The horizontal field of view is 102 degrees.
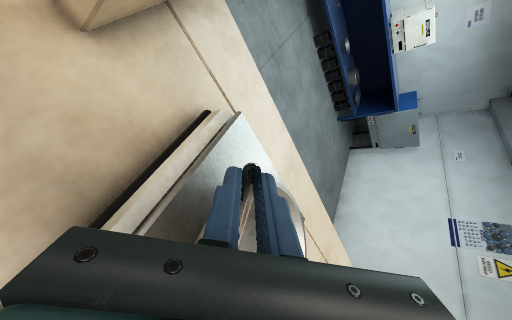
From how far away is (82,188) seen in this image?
0.22 m

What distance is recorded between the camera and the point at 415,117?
11.308 feet

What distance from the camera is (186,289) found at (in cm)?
4.9

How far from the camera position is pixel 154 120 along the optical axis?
284 mm

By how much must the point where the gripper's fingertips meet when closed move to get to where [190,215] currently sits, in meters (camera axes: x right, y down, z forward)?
(-0.061, 0.040, 0.059)

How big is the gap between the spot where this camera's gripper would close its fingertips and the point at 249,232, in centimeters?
14.8

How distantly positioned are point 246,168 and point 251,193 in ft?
0.07

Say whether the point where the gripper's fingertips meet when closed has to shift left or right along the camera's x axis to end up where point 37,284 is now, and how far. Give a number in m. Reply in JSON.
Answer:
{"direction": "left", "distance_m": 0.039}

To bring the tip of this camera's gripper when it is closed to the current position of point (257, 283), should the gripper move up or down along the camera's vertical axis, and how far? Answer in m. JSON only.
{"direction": "down", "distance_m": 0.016}

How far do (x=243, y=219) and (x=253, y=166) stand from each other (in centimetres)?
4.6

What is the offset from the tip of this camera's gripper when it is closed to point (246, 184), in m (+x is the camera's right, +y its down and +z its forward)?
(-0.001, 0.002, -0.004)

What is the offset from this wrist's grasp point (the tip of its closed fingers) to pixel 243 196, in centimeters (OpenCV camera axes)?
(-0.4, 1.1, 0.0)

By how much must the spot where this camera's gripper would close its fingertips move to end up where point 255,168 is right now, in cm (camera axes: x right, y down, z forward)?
(0.5, -1.0, -1.1)

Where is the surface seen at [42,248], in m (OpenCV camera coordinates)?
(-0.200, 0.083, 0.196)

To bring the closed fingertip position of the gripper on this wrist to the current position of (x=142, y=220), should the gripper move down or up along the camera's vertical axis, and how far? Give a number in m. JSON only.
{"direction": "down", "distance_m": 0.041}

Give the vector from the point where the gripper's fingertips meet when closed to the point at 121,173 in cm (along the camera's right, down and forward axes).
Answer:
(-15.6, 0.0, 9.8)

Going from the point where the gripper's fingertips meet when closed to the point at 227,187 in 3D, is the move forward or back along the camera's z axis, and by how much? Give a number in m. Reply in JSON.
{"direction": "back", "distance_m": 0.035}

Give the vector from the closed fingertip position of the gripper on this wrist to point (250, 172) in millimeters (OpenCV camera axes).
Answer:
(2, -7, -9)

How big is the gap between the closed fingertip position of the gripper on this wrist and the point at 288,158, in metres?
0.43
